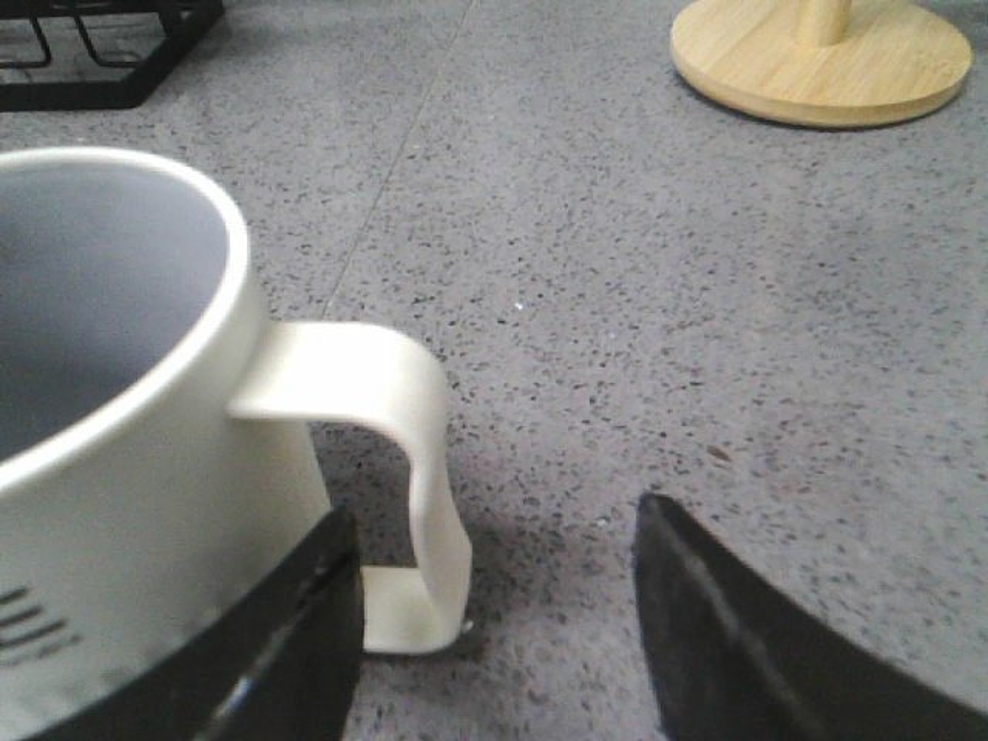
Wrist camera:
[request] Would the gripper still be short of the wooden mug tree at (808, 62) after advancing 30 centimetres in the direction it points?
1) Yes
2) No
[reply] 2)
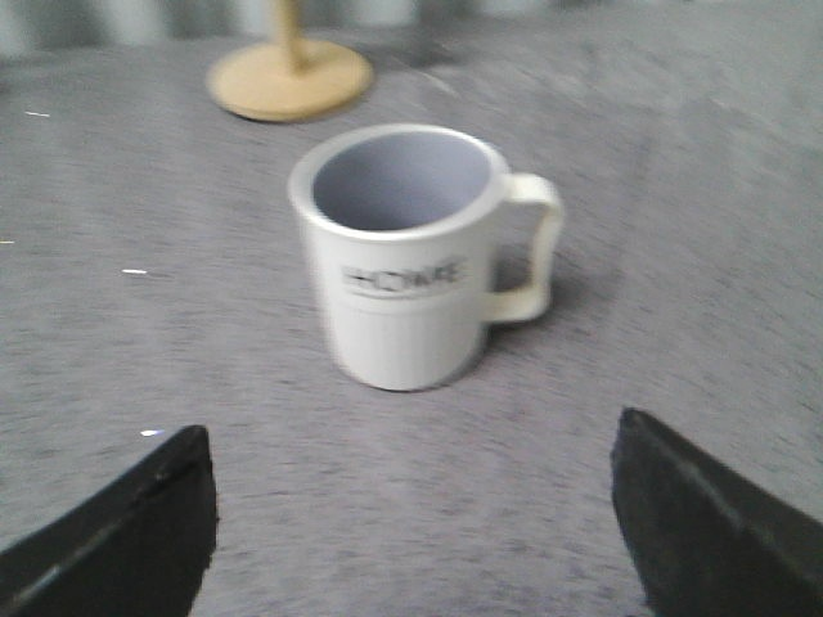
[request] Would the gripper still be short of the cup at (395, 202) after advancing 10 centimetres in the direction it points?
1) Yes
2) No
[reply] 1)
